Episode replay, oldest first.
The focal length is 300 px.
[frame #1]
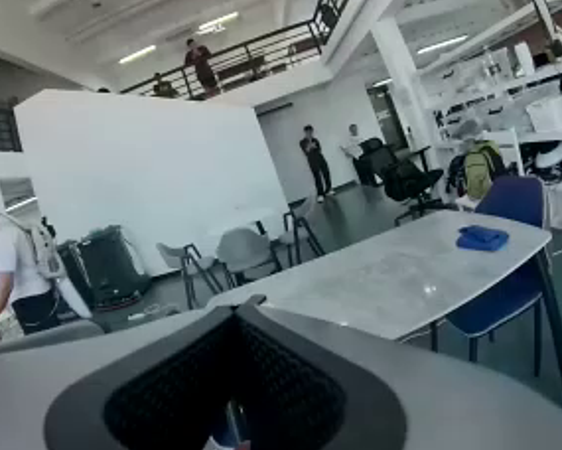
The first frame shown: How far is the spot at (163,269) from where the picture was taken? ~4.28 m.
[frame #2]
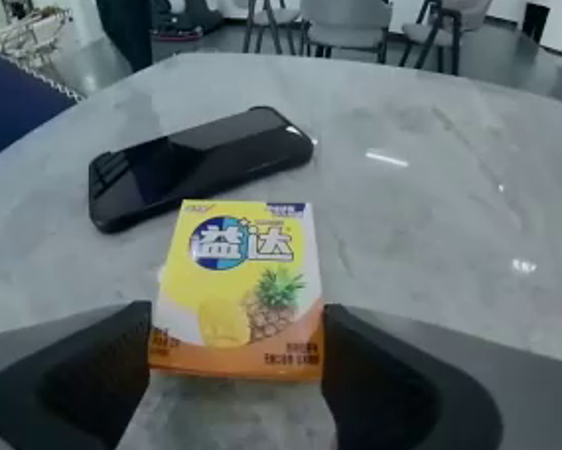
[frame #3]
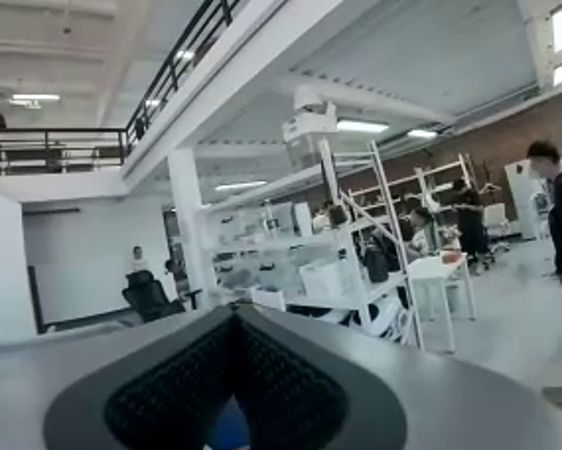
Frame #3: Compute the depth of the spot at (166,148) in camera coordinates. ~3.26 m.
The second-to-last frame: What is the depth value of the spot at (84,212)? ~0.17 m.
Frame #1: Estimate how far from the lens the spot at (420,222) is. ~1.30 m.
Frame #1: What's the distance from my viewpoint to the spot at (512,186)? ~1.05 m.
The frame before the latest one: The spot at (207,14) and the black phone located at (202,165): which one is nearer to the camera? The black phone located at (202,165).
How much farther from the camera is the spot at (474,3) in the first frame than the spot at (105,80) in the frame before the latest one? 1.20 m.
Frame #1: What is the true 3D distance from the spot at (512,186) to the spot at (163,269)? ~4.26 m.
